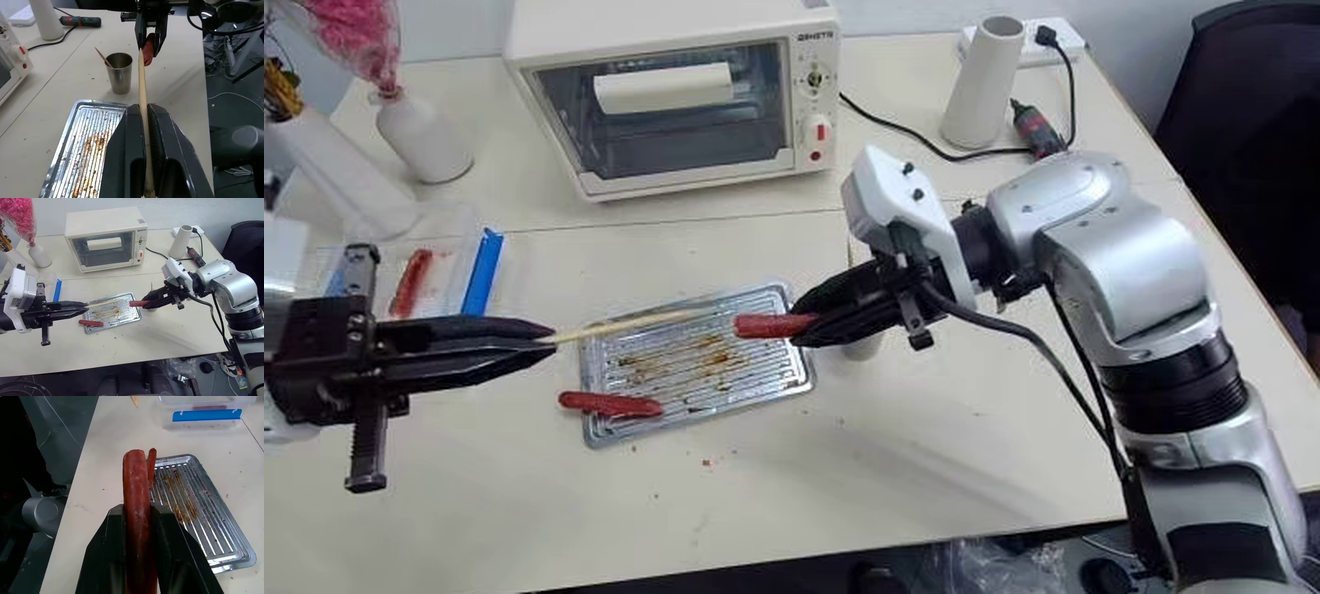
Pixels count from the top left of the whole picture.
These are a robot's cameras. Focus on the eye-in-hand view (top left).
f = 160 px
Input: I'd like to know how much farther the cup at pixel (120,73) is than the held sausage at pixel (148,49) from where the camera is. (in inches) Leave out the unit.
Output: 4.8
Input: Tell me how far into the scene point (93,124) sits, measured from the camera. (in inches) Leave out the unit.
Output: 12.7
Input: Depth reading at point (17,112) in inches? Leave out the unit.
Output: 14.1
